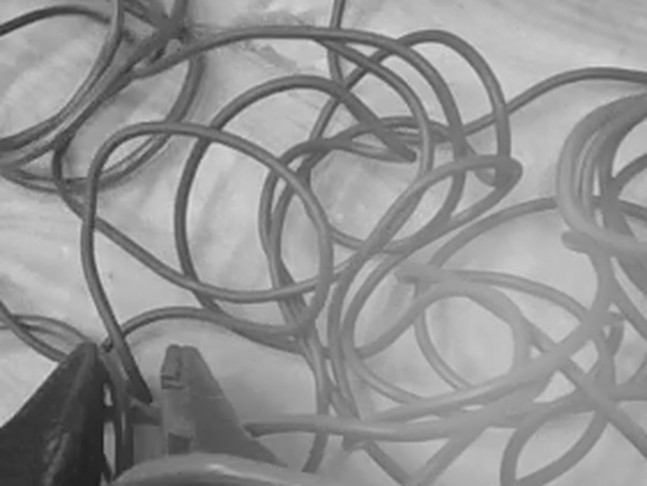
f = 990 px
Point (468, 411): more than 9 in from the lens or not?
no
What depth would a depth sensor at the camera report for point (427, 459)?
5.6 in
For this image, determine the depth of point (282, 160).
6.2 in
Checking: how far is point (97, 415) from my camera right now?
5.1 in
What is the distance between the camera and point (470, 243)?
6.1 in
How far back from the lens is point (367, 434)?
5.5 in
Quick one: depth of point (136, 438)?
5.7 in
